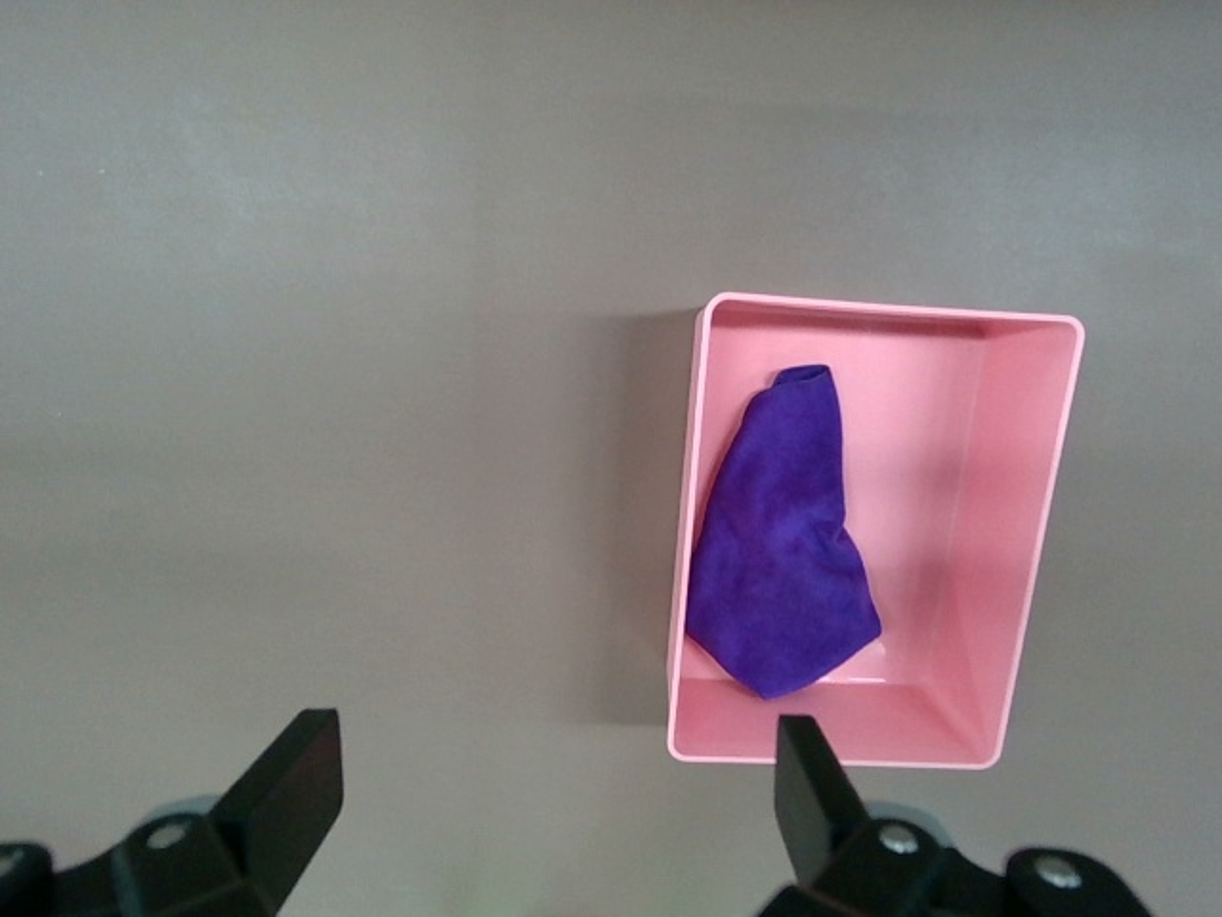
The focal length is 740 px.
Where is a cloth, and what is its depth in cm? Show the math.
Location: (779, 564)
Edges: (743, 415), (795, 689)
Size in the image = sqrt((795 - 743)**2 + (689 - 415)**2) = 279 px
Actual size ~ 22.2 cm
Depth = focal length * actual size / size in the image = 740 * 22.2 / 279 = 58.9 cm
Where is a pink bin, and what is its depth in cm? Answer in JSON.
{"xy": [1022, 533], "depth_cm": 50.6}
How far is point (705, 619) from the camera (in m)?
0.586
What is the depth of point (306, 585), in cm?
58.4
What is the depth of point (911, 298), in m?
0.552
